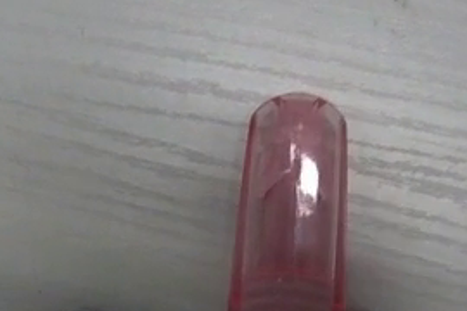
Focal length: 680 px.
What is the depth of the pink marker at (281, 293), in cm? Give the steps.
Actual span ~ 2.5 cm
Edge pixels: (230, 289), (345, 298)
Apparent span = sqrt((345 - 230)**2 + (298 - 289)**2) = 115 px
Depth = focal length * actual span / apparent span = 680 * 2.5 / 115 = 14.8 cm
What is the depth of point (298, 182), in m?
0.144
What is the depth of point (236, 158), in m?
0.150
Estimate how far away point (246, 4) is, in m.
0.147
